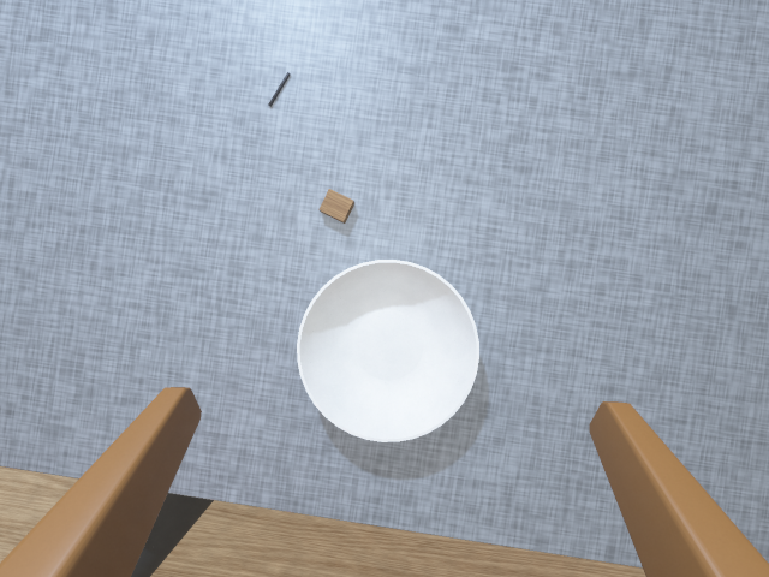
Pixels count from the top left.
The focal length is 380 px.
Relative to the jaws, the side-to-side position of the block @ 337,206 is 2.6 inches to the left.
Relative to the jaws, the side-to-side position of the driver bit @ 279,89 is 5.3 inches to the left.
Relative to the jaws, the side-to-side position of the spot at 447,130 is 2.1 inches to the right.
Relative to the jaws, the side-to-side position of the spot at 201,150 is 8.8 inches to the left.
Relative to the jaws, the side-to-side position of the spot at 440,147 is 1.8 inches to the right.
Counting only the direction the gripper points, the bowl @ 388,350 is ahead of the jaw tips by 9.0 inches.
